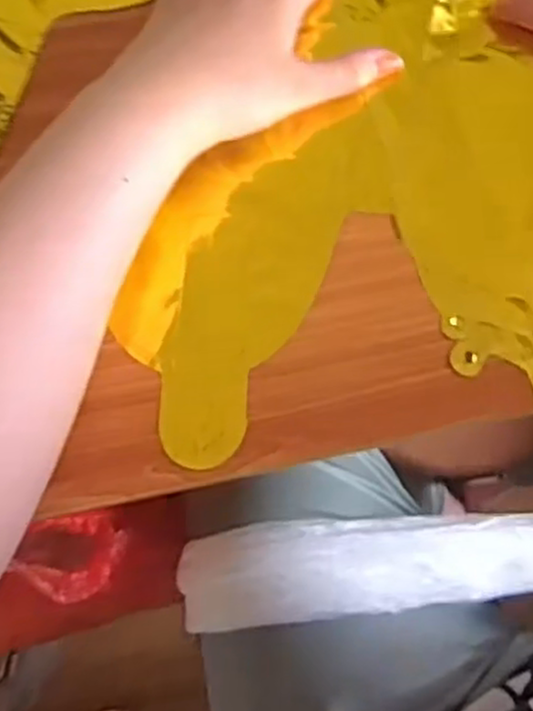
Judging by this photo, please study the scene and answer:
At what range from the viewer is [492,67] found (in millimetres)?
339

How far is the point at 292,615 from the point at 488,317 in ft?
0.92

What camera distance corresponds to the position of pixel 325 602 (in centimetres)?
52.2

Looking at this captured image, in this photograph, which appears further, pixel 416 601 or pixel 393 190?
pixel 416 601

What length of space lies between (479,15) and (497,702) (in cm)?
39.4

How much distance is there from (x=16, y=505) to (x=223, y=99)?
18.5 cm

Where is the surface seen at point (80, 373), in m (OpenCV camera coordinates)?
(-0.075, 0.003, 0.331)

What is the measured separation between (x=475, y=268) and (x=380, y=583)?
0.27 m

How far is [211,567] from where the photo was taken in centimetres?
57.7

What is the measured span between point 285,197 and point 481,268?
4.17 inches

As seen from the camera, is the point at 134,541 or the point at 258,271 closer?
the point at 258,271

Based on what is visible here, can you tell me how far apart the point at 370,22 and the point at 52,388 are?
237 mm

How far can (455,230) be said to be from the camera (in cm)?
33.6

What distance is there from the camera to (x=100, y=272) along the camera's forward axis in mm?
320

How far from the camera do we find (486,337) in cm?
32.7

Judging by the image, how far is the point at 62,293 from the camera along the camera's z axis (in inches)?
12.27

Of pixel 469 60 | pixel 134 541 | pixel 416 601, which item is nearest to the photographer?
pixel 469 60

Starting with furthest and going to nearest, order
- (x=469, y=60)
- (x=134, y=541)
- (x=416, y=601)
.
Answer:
(x=134, y=541) > (x=416, y=601) > (x=469, y=60)

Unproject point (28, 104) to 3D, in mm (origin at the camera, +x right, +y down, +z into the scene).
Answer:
(-121, -131, 376)

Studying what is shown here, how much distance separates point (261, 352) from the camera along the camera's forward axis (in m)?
0.35

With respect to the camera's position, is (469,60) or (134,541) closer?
(469,60)

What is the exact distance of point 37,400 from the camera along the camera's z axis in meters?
0.32

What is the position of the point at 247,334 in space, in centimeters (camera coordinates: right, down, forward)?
(-0.7, -1.3, 35.3)
